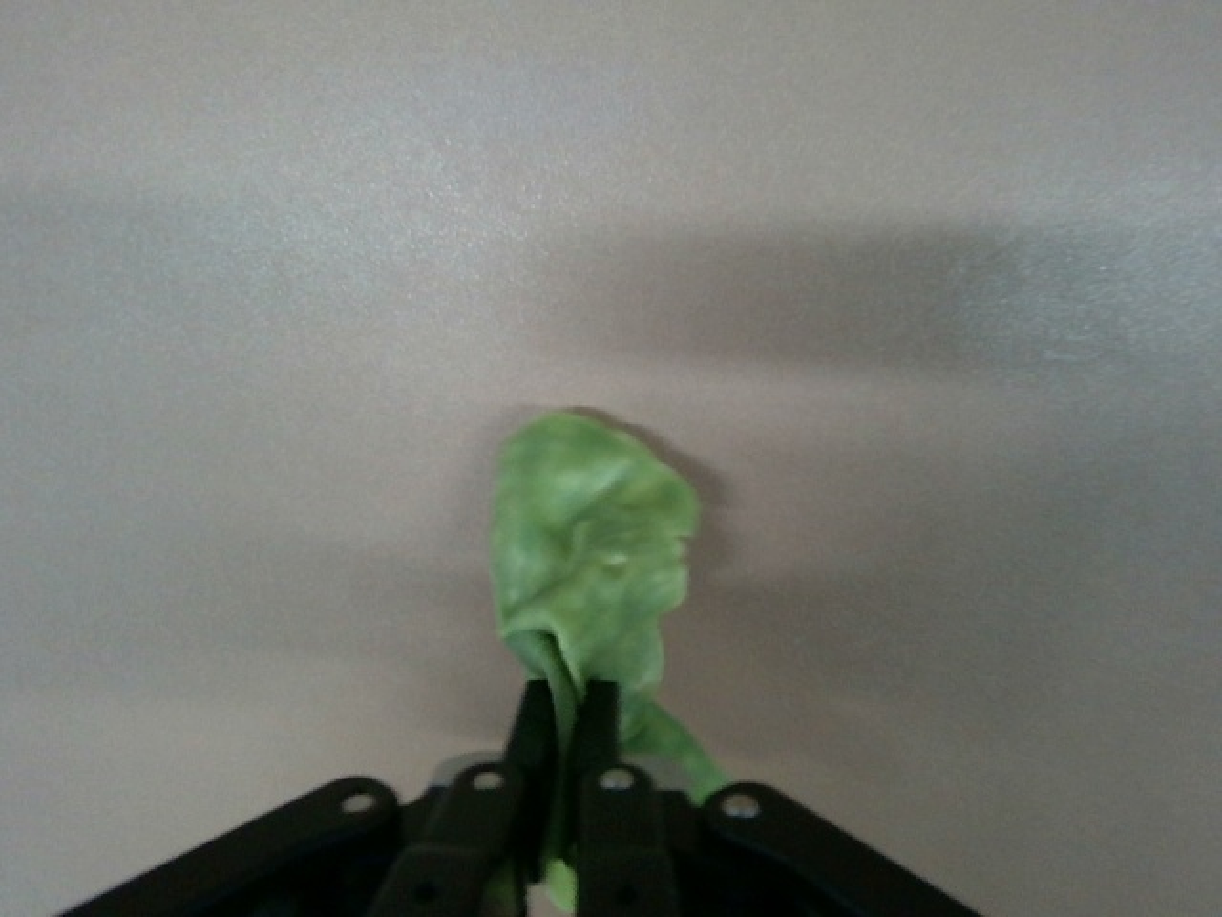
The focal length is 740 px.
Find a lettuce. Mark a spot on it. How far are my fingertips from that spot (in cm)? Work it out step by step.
Where the fingertips would meet: pixel (570, 746), depth: about 16.4 cm
Lettuce: pixel (587, 545), depth: about 16.9 cm
Forward = object depth - fingertip depth = 16.9 - 16.4 = 0.5 cm
Right of the fingertips: about 0.4 cm
Down from the fingertips: about -4.4 cm
Distance = sqrt(forward^2 + right^2 + down^2) = sqrt(0.5^2 + 0.4^2 + (-4.4)^2) = 4.4 cm
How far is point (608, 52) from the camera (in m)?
0.17
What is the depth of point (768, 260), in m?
0.18
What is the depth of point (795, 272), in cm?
17.9
